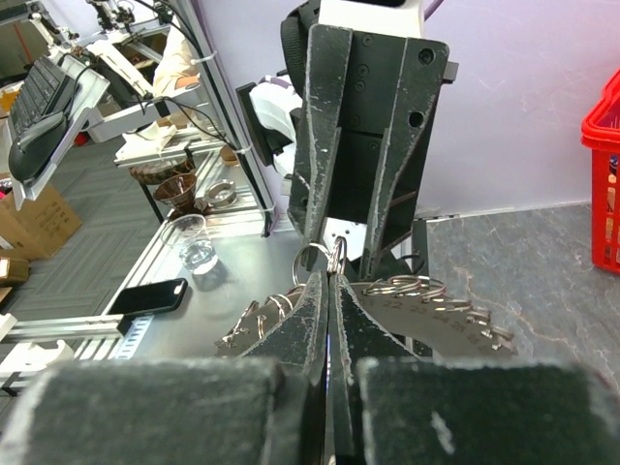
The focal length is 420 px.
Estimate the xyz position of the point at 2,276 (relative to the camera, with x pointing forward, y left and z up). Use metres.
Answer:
(2.420, 1.715, -0.247)

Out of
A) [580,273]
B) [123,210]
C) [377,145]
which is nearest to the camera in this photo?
[377,145]

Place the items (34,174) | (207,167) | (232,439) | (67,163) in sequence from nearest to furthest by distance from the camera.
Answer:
(232,439) < (34,174) < (207,167) < (67,163)

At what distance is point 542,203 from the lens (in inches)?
31.01

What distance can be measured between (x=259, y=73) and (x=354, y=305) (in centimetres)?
67.1

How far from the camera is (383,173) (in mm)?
183

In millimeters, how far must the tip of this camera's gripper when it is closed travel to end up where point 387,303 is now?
24

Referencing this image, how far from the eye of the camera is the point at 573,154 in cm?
71.4

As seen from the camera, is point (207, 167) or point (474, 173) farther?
point (207, 167)

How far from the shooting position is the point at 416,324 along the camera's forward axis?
15.6cm

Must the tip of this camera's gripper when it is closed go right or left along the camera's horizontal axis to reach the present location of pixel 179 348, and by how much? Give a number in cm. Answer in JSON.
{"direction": "left", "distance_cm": 22.1}

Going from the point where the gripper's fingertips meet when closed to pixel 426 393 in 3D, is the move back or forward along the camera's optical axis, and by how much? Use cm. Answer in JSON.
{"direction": "back", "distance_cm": 11.7}

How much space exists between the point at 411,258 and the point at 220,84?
43.4 cm

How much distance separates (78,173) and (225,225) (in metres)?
3.366

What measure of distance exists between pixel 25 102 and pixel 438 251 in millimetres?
727

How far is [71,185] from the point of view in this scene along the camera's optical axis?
357.4 cm

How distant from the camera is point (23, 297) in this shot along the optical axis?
2456 mm

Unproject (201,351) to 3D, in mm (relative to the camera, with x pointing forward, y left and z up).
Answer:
(683, 174, -192)

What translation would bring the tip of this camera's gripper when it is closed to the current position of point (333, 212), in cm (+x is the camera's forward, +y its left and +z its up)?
(8.5, -0.7, 2.9)

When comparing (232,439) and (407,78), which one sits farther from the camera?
(407,78)

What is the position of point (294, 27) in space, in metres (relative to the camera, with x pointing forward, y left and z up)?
(0.286, 0.010, 0.140)

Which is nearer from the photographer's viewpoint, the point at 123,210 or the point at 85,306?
the point at 85,306

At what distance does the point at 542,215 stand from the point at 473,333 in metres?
0.646

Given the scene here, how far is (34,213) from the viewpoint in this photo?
266.6cm

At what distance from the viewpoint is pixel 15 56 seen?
477.8 cm

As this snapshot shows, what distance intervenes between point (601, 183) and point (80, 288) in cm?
250.0

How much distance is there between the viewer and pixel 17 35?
4.631m
